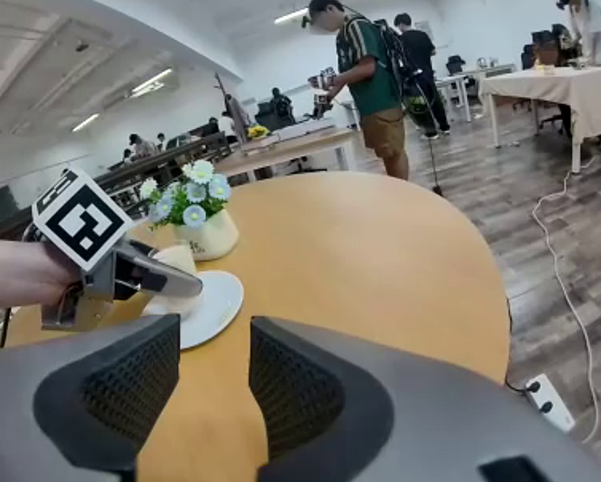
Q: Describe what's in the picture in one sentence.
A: A gripper's two dark jaws face a round wooden table where another gripper with a black-and-white marker reaches over a white plate beside a pot of artificial-looking flowers, with people and desks in the room behind.
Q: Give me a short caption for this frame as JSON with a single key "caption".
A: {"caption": "Gripper view of a wooden table with potted flowers and a white plate in a busy workspace"}
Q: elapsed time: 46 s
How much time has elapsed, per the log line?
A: 46 s
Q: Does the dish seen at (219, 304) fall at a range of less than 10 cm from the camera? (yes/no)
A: No.
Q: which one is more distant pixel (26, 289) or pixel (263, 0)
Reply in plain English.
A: I think pixel (263, 0).
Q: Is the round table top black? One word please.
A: No
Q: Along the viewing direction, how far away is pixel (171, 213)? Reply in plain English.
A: About 36.6 cm.
